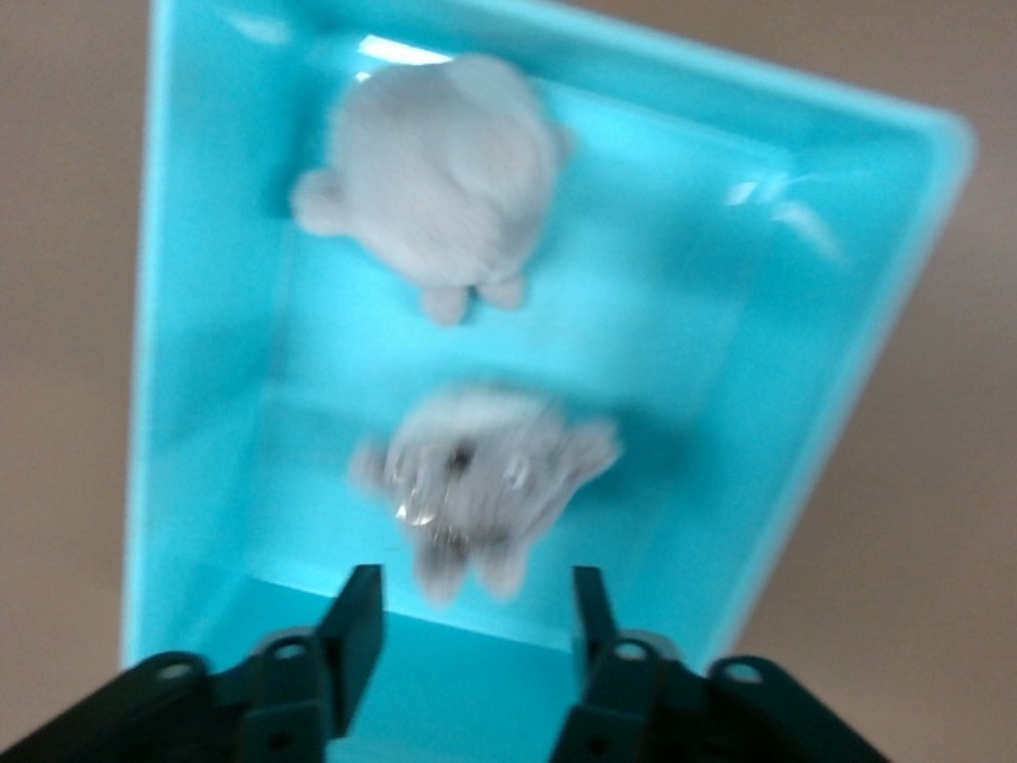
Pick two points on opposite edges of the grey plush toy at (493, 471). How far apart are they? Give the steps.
Actual size ≈ 8.8 cm
Edge pixels: (440, 393), (538, 536)
Apparent size = √((538 - 440)² + (536 - 393)²) = 173 px
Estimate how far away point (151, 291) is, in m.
0.214
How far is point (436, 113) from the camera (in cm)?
21.4
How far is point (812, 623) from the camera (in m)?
0.369
